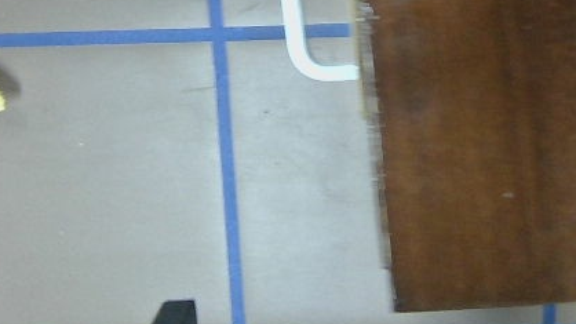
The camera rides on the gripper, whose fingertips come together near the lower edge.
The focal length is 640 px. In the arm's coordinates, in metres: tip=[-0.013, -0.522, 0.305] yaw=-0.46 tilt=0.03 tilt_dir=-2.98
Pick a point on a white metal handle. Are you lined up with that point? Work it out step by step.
White metal handle: at (301, 47)
Going straight down, the gripper lands at: (374, 189)
Offset right in the image ≈ -0.046 m
Offset up in the image ≈ 0.043 m
Image right, in the arm's axes = (cos(yaw), sin(yaw)) = (cos(-0.46), sin(-0.46)) = (0.896, -0.444)
Image up, in the arm's axes = (-sin(yaw), cos(yaw)) = (0.444, 0.896)
Move = offset right · image right + offset up · image up = -0.046 · (0.896, -0.444) + 0.043 · (0.444, 0.896) = (-0.022, 0.059) m
Goal = tip + move = (-0.013, -0.522) + (-0.022, 0.059) = (-0.035, -0.463) m
Distance to move = √((-0.022)² + 0.059²) = 0.063 m
Lined up (within 0.02 m)? 0.063 ≥ 0.02, so no
